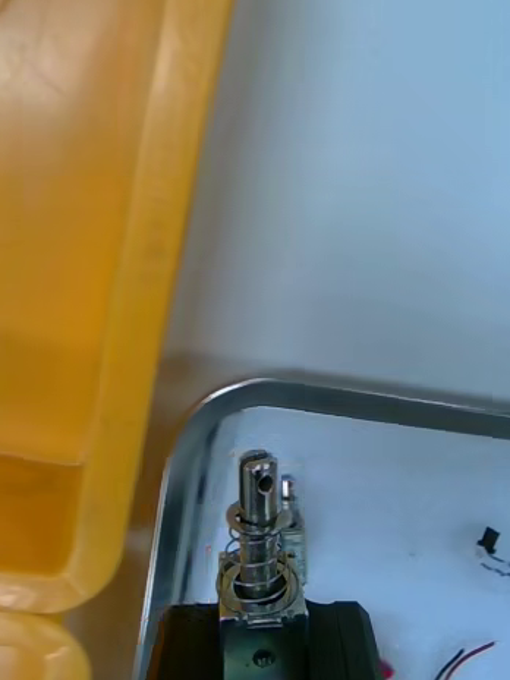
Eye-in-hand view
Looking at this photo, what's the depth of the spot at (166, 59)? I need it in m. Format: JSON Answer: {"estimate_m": 0.150}
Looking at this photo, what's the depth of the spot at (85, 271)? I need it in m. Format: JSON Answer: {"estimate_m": 0.227}
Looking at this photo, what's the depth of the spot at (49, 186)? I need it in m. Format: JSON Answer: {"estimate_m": 0.217}
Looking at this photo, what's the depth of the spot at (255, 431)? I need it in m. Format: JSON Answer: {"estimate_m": 0.252}
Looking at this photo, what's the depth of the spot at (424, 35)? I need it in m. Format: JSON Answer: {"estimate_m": 0.216}
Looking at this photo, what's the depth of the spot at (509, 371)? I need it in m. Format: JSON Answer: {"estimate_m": 0.256}
